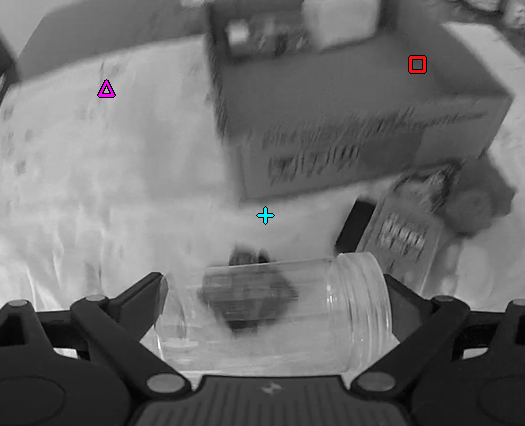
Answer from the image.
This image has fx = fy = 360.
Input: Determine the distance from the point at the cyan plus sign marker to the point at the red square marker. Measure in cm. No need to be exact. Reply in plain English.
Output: 26 centimeters or so.
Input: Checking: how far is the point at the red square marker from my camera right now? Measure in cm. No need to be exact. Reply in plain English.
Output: It's about 36 centimeters away.
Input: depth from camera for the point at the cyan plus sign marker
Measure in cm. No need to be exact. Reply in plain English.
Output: Close to 28 centimeters.
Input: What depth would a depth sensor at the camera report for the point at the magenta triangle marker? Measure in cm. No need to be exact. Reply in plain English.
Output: Depth: 37 centimeters.
